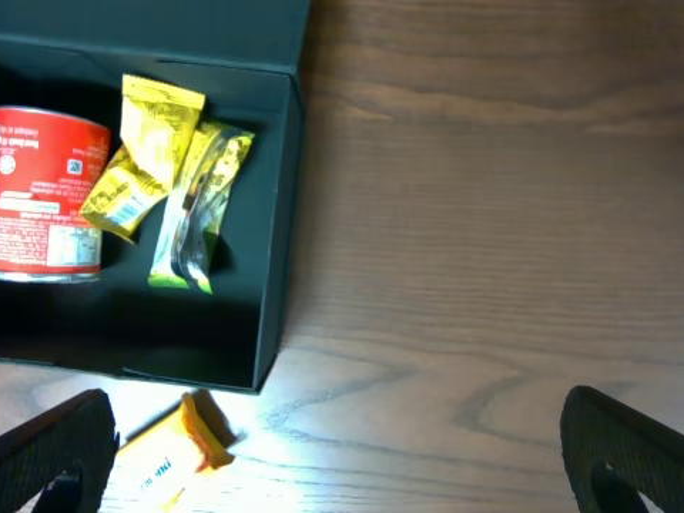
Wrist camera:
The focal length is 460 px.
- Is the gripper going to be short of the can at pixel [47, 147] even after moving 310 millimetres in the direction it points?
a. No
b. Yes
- a
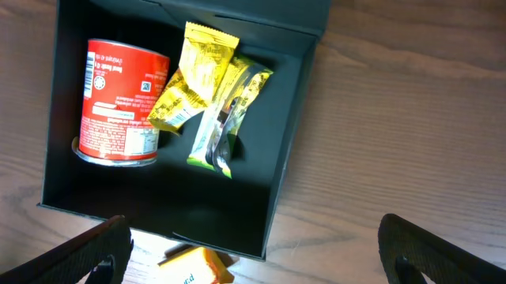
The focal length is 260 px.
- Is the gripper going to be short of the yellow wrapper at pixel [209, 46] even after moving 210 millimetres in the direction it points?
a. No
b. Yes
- a
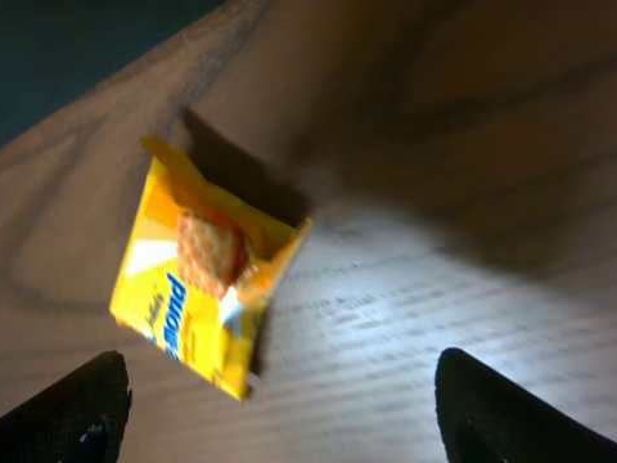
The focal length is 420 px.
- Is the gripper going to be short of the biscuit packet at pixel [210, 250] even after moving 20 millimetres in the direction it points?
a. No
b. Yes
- b
